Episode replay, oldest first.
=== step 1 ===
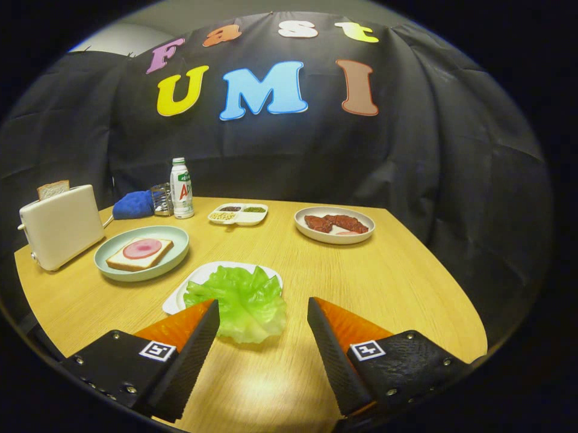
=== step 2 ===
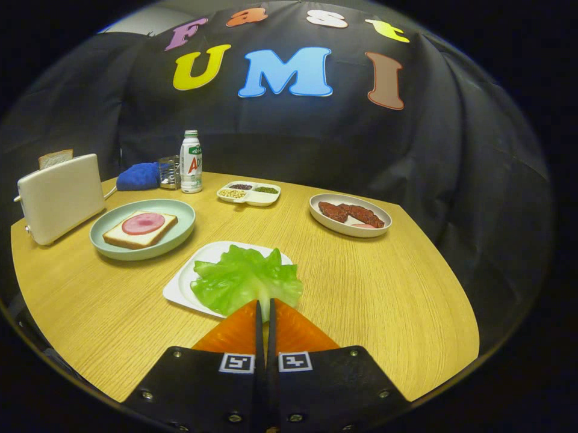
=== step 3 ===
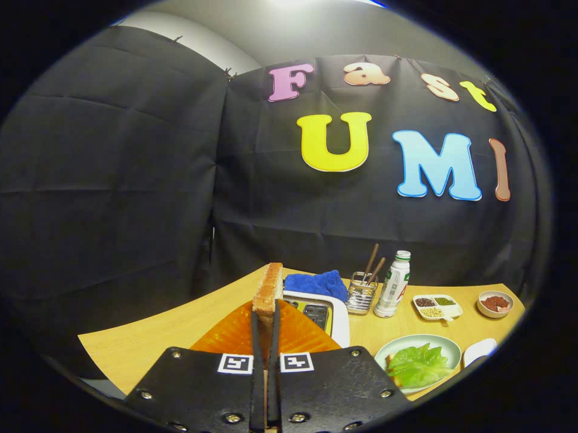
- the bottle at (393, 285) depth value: 15.5 inches
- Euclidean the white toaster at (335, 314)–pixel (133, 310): 33.5 inches
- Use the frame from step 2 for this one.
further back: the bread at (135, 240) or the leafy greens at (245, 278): the bread
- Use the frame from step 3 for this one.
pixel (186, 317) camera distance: 13.8 inches
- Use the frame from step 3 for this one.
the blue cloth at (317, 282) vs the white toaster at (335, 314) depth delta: 10.9 inches
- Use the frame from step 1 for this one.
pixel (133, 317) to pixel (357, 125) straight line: 33.9 inches
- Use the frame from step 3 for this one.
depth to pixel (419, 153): 23.3 inches
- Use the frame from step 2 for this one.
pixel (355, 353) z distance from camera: 2.4 inches
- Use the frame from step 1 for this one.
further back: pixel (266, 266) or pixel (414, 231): pixel (414, 231)
